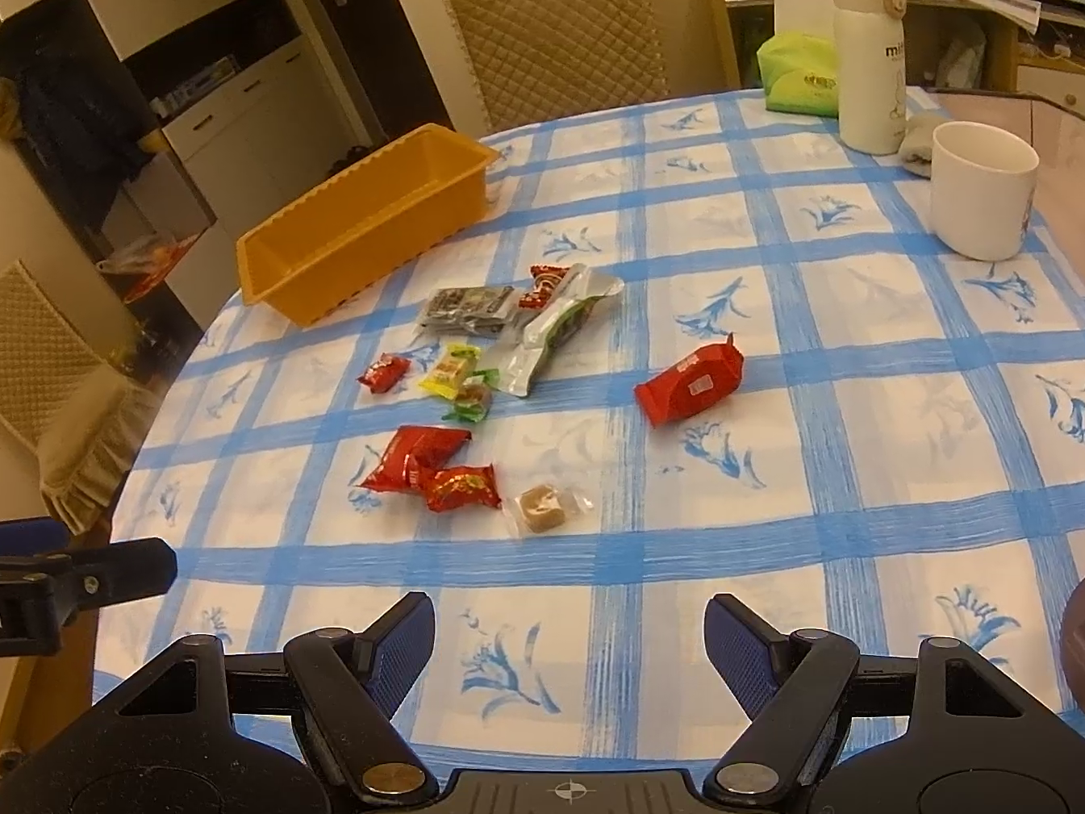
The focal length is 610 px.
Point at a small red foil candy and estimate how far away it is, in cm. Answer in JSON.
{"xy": [690, 387], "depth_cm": 33.0}
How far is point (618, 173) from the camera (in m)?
0.552
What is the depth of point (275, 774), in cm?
5.3
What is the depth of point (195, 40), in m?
1.846
